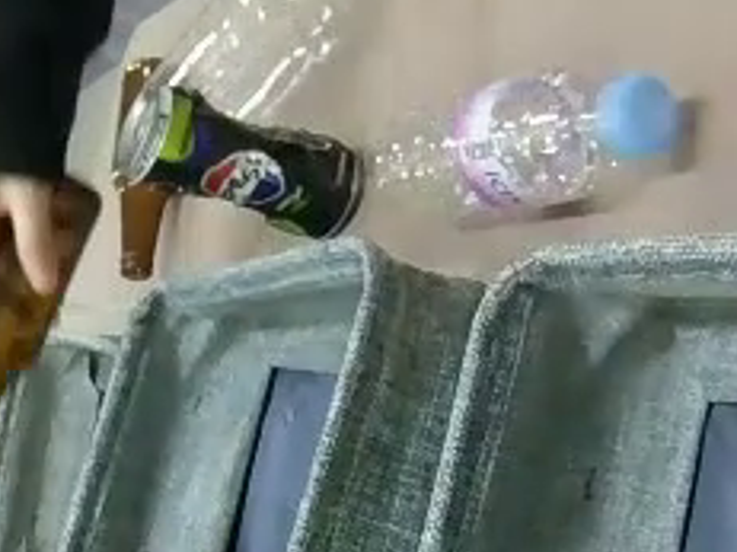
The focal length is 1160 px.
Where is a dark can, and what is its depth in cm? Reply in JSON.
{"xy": [298, 180], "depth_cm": 63.9}
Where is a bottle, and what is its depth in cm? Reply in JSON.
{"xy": [534, 141], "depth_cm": 43.4}
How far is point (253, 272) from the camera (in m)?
0.550
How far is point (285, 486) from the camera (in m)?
0.645
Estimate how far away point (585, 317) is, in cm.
37.5
